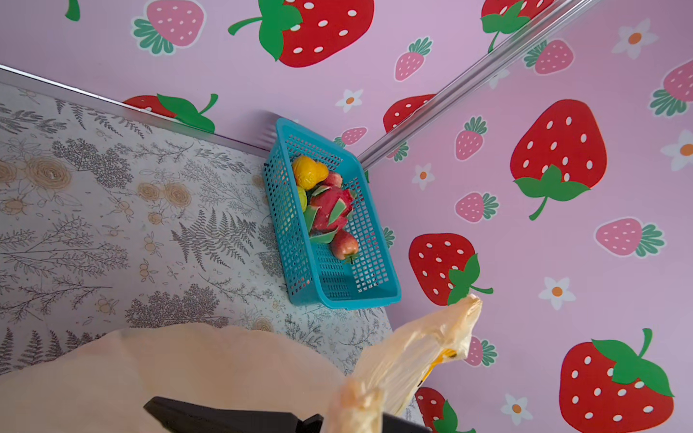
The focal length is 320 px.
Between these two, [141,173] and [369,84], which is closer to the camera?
[141,173]

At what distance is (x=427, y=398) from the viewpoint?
30.90 inches

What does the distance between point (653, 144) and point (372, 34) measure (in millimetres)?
532

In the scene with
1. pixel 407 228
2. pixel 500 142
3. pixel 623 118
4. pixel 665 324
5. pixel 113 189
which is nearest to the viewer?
pixel 113 189

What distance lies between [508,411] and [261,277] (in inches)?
23.83

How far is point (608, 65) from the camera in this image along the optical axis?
631mm

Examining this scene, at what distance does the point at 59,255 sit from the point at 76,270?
0.022m

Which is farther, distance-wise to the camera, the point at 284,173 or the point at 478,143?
the point at 478,143

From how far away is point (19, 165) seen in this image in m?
0.387

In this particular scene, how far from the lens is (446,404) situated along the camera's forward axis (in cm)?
75.5

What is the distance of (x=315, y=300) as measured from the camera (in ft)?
1.755

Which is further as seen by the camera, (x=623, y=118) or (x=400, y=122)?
(x=400, y=122)

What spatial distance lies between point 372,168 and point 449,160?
0.227 metres

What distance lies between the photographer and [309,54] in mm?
592

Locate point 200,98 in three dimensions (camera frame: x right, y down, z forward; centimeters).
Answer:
(-24.9, -18.4, 58.8)

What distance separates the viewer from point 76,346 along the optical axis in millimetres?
341

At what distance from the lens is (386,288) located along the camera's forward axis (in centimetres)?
70.2

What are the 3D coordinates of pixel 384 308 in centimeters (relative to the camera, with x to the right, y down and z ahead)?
(9.8, 22.5, 80.8)

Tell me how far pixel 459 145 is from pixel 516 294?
0.352 meters

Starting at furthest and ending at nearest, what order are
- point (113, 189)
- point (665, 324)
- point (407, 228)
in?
point (407, 228), point (665, 324), point (113, 189)

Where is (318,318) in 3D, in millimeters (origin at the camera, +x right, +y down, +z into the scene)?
(-55, 189, 619)

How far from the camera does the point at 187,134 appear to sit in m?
0.596

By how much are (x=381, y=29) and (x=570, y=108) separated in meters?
0.406
